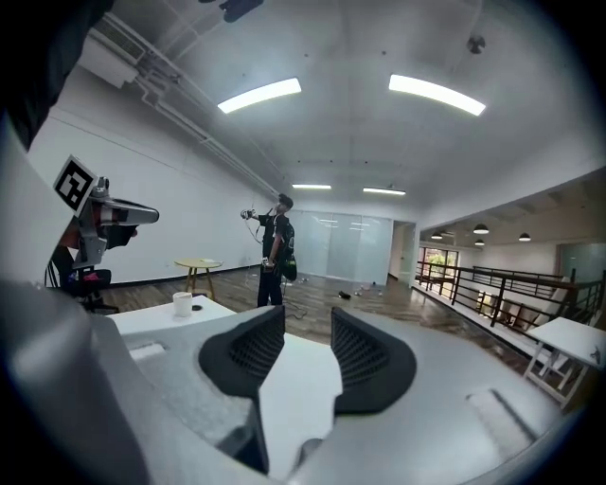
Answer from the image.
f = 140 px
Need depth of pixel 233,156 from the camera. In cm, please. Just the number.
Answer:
230.8
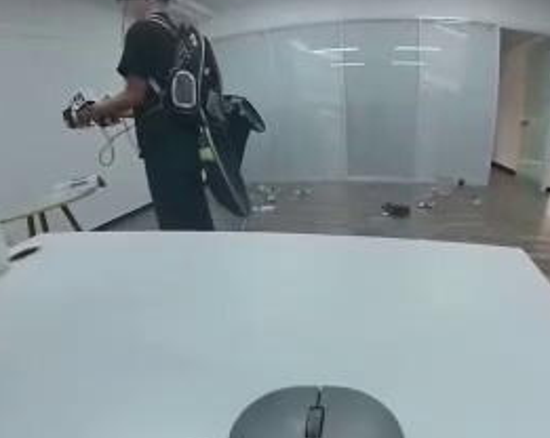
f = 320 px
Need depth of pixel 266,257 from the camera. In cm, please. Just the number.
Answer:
32.3
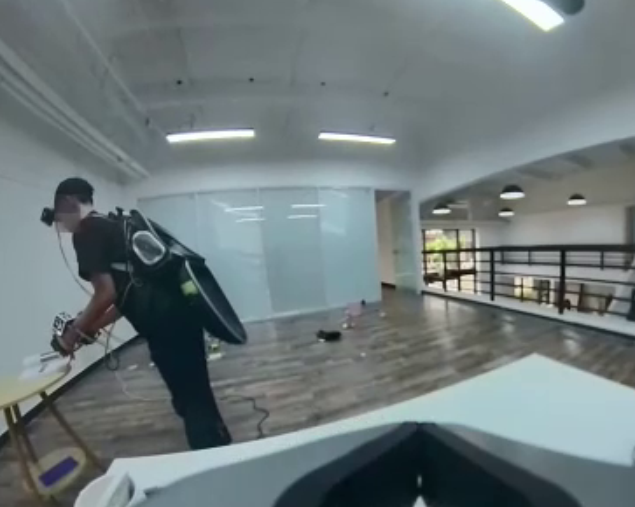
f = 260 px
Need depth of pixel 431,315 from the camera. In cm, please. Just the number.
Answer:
327.7
